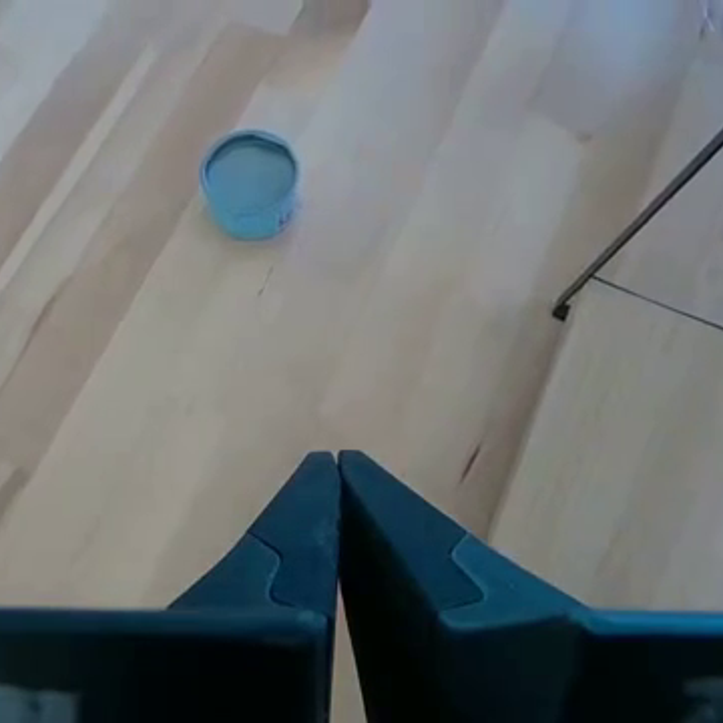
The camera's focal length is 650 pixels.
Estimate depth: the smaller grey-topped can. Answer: Around 43.1 centimeters.
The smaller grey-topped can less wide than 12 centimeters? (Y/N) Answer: Y.
